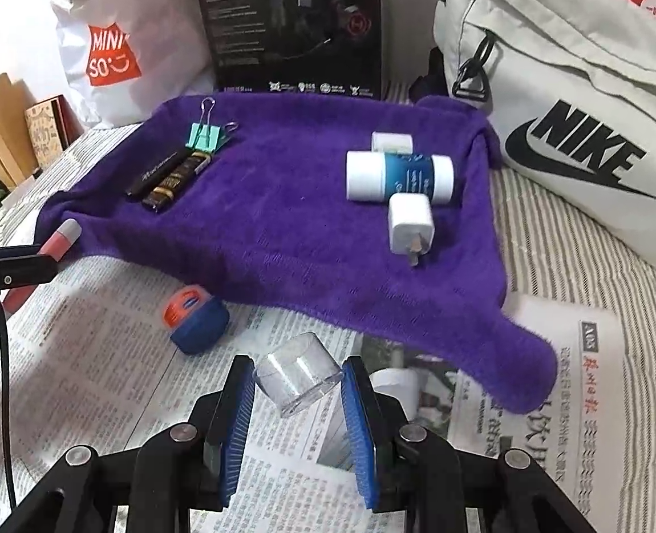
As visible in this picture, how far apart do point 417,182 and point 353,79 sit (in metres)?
0.202

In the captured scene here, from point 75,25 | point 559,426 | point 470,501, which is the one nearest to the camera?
point 470,501

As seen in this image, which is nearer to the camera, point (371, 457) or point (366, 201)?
point (371, 457)

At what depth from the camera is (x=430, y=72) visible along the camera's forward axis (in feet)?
1.254

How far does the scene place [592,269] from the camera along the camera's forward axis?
0.214m

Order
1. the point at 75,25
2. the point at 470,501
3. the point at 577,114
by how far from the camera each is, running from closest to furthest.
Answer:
the point at 470,501
the point at 577,114
the point at 75,25

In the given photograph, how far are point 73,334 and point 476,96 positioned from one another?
0.365 meters

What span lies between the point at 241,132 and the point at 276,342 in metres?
0.240

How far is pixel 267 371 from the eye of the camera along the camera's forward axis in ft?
0.357

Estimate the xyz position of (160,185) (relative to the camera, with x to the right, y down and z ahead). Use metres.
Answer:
(-0.144, -0.071, 0.273)

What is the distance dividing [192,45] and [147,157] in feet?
0.548

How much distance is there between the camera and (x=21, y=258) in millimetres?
148

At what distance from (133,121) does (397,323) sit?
1.430 feet

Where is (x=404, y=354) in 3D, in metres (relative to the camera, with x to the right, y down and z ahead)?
(0.042, 0.047, 0.184)

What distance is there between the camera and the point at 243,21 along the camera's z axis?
0.322 m

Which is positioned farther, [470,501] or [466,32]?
[466,32]

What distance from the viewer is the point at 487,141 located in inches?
10.41

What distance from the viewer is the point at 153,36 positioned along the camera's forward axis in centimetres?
29.9

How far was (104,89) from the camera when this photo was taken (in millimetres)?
335

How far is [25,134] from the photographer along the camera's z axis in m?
0.602

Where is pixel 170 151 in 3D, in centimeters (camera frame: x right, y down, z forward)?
(-16.1, -12.1, 32.3)

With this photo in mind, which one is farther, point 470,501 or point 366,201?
point 366,201

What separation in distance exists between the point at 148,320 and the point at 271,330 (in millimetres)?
84
